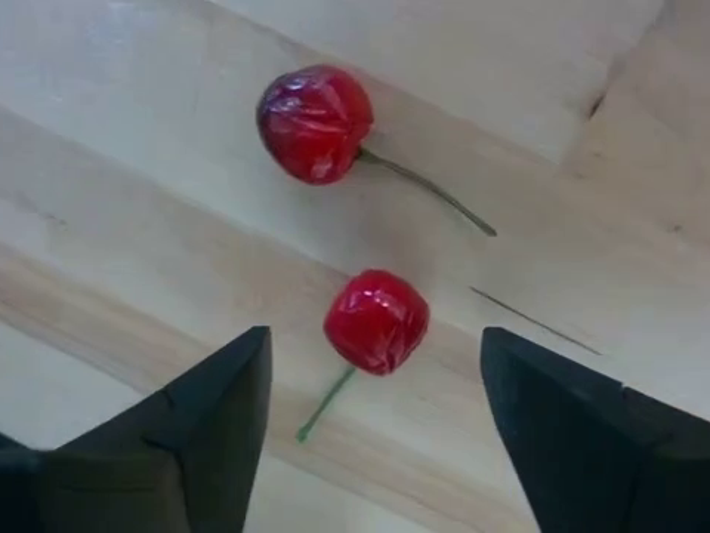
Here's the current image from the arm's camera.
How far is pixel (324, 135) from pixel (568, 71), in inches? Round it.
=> Roughly 2in in a straight line.
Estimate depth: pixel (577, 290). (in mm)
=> Pixel (577, 290) sits about 112mm away.
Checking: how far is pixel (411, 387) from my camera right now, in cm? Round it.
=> 14cm or so.
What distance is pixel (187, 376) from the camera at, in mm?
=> Depth: 78mm.
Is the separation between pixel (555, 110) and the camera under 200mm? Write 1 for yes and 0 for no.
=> 1
